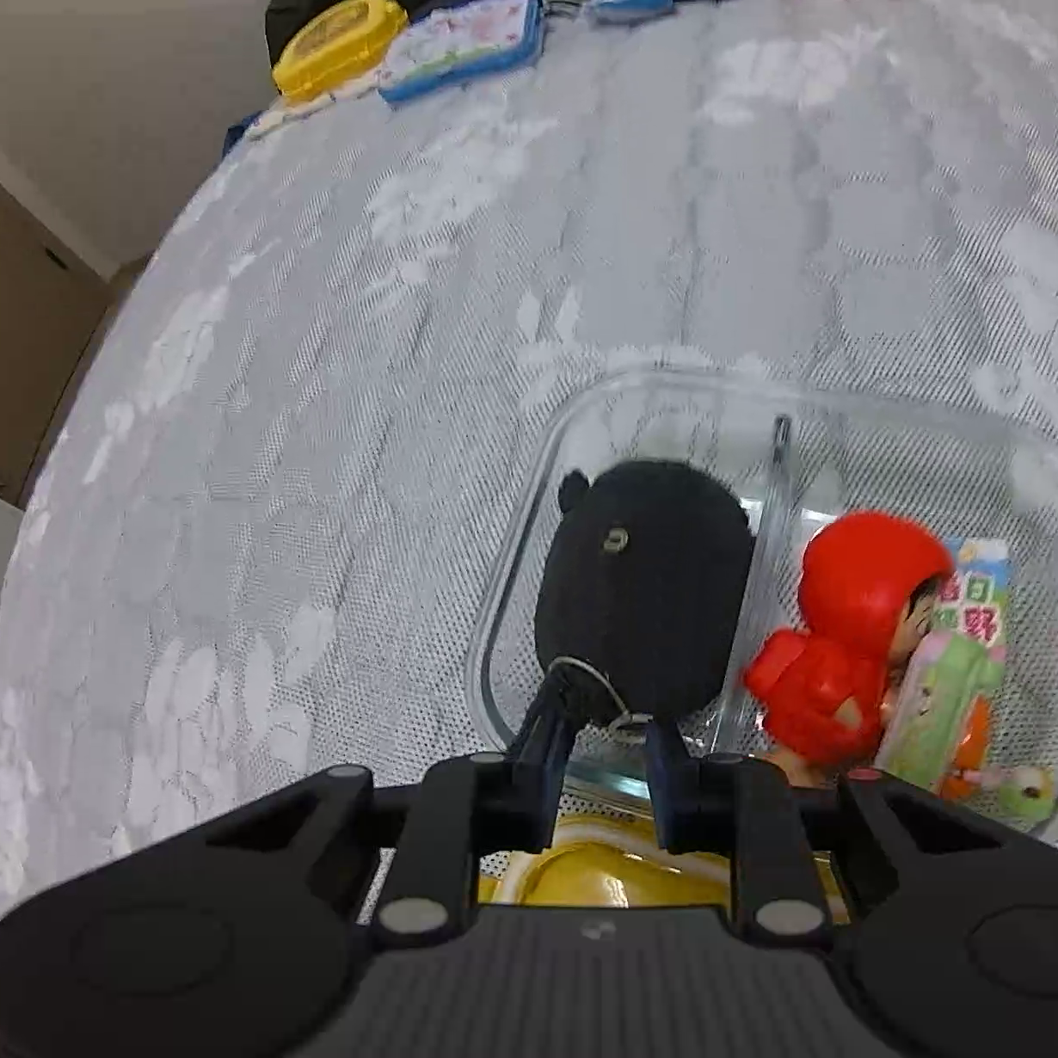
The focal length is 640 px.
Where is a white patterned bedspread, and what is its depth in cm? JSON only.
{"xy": [513, 215], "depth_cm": 34.2}
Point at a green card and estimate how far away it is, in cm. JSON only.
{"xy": [944, 688], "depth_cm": 16.0}
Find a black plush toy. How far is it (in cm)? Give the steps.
Position in the image: (643, 586)
Edges: (543, 573), (740, 613)
Span in the image = √((740 - 543)² + (613 - 573)²) = 201 px
Real span ≈ 6.2 cm
Depth = focal length × real span / span in the image = 640 × 6.2 / 201 = 19.7 cm
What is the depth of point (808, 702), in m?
0.18
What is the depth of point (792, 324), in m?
0.27
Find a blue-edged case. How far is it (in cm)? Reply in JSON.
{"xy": [462, 47], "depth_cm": 40.2}
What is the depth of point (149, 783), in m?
0.28
